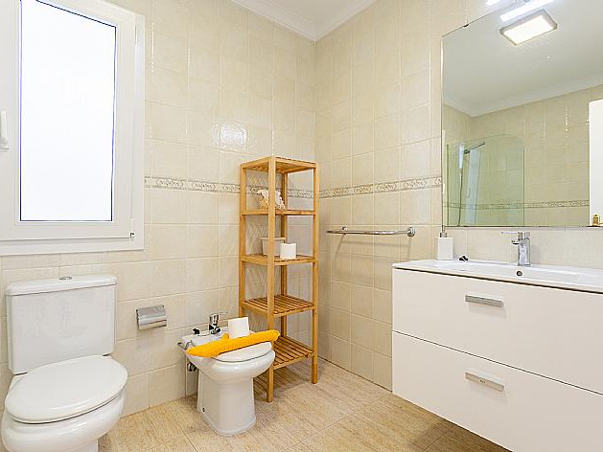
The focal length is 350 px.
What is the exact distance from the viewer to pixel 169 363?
206cm

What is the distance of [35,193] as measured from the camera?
5.60 feet

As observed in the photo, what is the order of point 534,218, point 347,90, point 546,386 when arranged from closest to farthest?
point 546,386 → point 534,218 → point 347,90

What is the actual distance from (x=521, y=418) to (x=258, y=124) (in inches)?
84.2

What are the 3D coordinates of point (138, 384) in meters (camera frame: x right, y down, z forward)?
(-0.90, 0.88, 1.95)

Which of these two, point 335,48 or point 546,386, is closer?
point 546,386

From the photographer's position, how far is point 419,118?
199 cm

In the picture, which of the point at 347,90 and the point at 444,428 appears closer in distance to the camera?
the point at 444,428

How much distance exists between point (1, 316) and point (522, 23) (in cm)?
274

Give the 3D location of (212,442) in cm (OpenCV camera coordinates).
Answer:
(-42, 104, 167)

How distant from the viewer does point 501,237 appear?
5.43ft

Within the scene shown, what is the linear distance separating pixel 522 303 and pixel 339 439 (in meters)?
1.11

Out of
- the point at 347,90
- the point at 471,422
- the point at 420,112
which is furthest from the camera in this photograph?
the point at 347,90

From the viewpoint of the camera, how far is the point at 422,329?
4.75 feet

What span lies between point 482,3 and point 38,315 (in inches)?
101

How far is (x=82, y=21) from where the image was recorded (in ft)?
5.96

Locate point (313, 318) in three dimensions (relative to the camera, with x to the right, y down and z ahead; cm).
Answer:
(8, 61, 230)

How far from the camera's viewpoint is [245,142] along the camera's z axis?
2.37m

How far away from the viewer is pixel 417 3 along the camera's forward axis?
1996 millimetres

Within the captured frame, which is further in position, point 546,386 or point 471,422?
point 471,422

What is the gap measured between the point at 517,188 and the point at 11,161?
2.33 m

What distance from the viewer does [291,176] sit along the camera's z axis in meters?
2.61

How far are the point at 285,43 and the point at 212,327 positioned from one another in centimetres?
205
